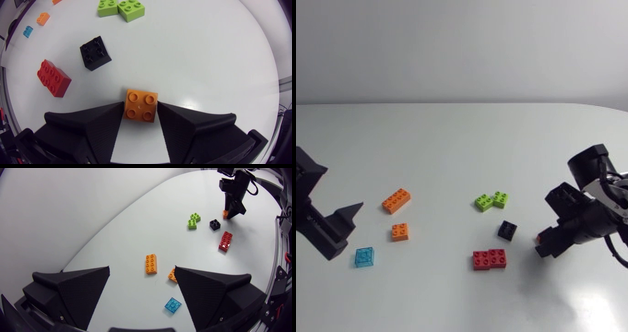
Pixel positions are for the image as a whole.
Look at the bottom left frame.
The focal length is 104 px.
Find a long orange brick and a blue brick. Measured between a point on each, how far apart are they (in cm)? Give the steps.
Long orange brick: pixel (151, 263), depth: about 31.8 cm
Blue brick: pixel (172, 305), depth: about 21.3 cm
Offset across the image: about 10.0 cm
Depth offset = 31.8 - 21.3 = 10.5 cm
Distance = sqrt(offset across the image^2 + depth offset^2) = sqrt(10.0^2 + 10.5^2) = 14.5 cm
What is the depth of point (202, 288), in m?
0.06
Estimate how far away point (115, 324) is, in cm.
24.8
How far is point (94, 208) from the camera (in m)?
0.62
